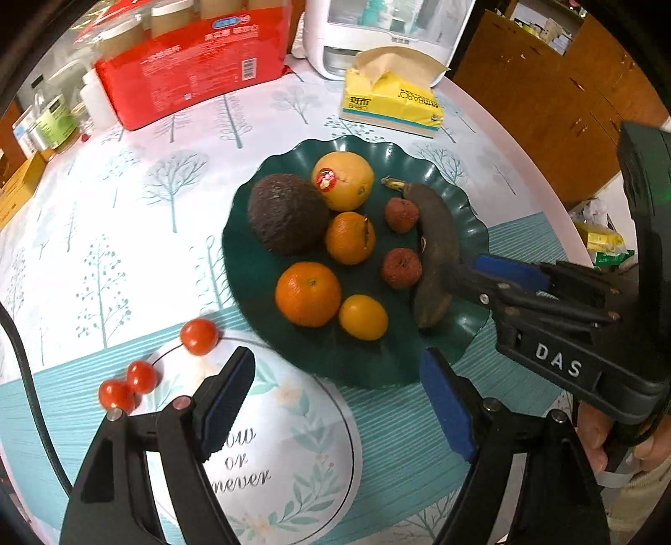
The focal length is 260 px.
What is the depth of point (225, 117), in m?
0.266
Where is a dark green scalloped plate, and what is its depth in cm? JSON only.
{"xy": [251, 260], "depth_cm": 18.4}
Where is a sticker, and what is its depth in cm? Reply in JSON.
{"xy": [326, 180], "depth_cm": 18.8}
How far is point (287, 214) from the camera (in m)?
0.164
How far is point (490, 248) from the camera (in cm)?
24.5
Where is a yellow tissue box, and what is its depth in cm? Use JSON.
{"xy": [394, 105], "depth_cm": 25.4}
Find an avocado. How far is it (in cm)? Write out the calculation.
Location: (285, 214)
Opposite edges: (253, 230), (321, 192)
Size in the image = √((321 − 253)² + (230 − 192)²) = 78 px
True size ≈ 5.4 cm
Distance = focal length × true size ÷ size in the image = 260 × 5.4 ÷ 78 = 18.0 cm
